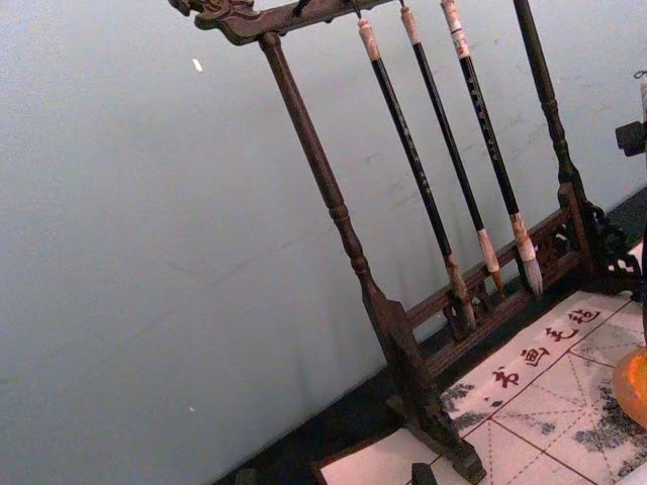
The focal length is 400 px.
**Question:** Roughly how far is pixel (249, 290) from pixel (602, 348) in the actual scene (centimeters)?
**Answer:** Around 28.3 cm, point to point.

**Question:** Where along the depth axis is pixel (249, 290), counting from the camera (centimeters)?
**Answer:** It's 37.7 cm away.

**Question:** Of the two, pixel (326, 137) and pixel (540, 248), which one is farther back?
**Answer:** Pixel (326, 137) is deeper.

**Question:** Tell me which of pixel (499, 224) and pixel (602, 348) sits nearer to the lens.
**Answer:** Pixel (602, 348).

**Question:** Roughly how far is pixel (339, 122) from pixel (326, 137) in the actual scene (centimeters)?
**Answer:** Estimated: 1.9 cm.

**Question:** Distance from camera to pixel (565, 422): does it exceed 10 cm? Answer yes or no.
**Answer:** Yes.

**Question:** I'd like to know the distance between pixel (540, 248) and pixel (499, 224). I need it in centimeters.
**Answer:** Looks like 13.6 cm.

